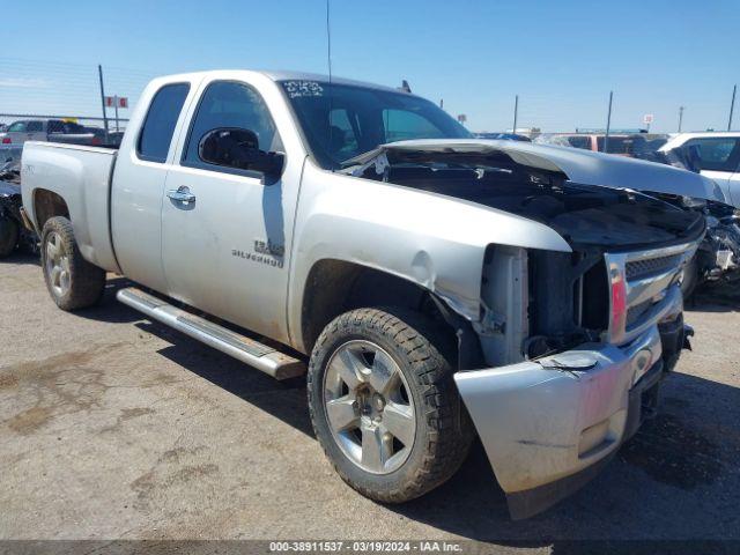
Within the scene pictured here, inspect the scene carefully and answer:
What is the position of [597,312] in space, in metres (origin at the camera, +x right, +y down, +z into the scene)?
(0.94, 0.15, 2.59)

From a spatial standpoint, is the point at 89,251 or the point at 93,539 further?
the point at 89,251

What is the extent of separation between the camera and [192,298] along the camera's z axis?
4062 mm

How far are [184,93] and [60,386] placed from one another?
216 centimetres

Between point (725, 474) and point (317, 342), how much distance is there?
2.23m

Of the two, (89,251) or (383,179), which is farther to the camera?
(89,251)

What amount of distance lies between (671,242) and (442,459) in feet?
4.66

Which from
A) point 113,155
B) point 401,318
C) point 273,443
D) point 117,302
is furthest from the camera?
point 117,302

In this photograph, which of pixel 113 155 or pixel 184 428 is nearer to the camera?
pixel 184 428

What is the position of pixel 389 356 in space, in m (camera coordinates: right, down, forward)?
(0.08, 0.35, 2.78)

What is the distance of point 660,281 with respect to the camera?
283cm

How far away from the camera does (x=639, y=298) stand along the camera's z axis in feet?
8.86

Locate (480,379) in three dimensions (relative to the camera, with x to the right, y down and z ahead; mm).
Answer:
(415, 384, 2355)

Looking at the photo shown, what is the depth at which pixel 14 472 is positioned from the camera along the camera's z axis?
10.5 feet

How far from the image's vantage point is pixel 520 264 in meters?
2.43

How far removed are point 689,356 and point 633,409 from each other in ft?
9.34

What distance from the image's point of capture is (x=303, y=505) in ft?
9.62

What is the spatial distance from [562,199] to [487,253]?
1006 millimetres

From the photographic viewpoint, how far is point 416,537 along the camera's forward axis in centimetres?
272

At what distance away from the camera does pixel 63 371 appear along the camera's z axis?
178 inches

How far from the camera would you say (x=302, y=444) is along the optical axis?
3510 mm

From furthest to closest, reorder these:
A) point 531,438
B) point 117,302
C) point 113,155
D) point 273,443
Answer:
point 117,302
point 113,155
point 273,443
point 531,438

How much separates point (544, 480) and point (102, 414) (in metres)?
2.70
